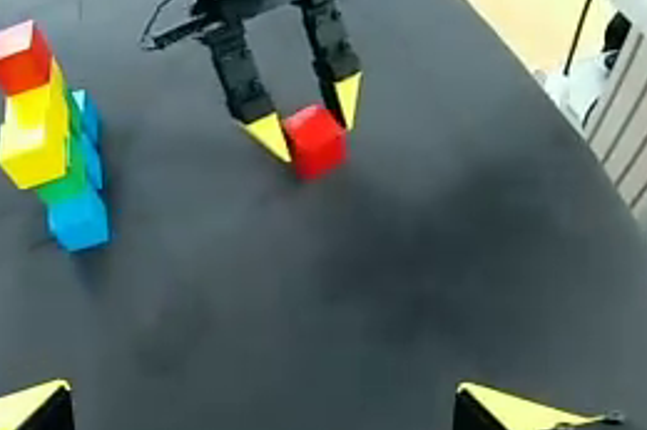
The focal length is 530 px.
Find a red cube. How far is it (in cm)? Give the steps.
Location: (317, 140)
Opposite edges: (308, 105), (325, 173)
Size in the image = sqrt((325 - 308)^2 + (173 - 105)^2) = 70 px
Actual size: about 4.5 cm
Distance from the camera = focal length * actual size / size in the image = 530 * 4.5 / 70 = 34.1 cm
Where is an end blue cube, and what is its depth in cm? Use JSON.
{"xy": [78, 224], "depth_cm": 31.4}
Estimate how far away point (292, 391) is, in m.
0.268
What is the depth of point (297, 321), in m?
0.290
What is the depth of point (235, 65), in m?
0.292
